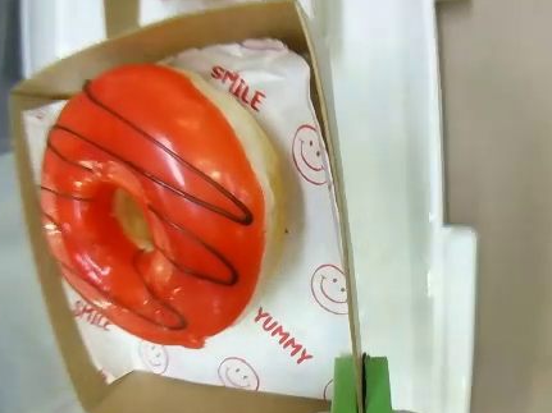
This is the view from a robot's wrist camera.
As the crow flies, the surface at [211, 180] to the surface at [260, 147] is 18 mm.
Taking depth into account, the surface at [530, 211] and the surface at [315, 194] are 121 mm apart.
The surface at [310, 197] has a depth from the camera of 134 mm.
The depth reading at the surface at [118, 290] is 141 mm.
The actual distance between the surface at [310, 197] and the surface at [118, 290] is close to 67 mm.
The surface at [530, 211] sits 192 mm from the camera.
